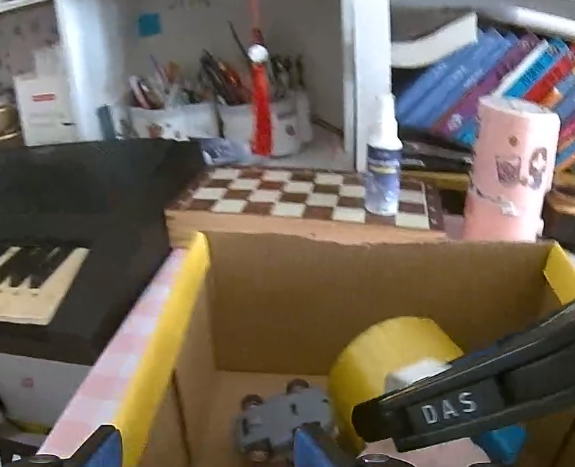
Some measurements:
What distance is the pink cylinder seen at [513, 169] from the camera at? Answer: ~46 centimetres
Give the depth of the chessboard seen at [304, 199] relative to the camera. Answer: ~53 centimetres
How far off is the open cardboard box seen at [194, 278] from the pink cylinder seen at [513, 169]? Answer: ~34 centimetres
